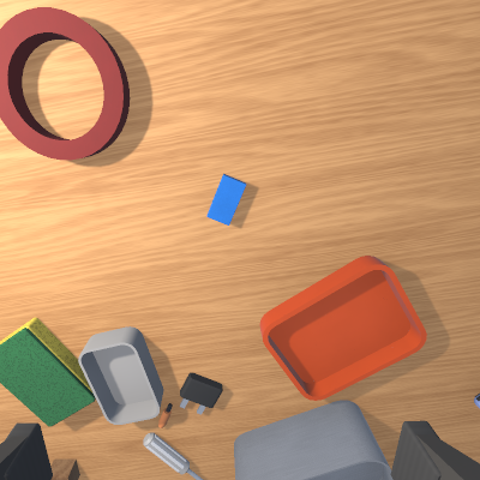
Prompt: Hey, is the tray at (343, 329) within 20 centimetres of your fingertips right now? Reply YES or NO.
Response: NO

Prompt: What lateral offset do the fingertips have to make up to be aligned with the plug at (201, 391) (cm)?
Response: 1.8 left

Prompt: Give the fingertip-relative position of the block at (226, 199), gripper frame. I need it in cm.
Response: 0.7 right, 2.5 up and 26.5 forward

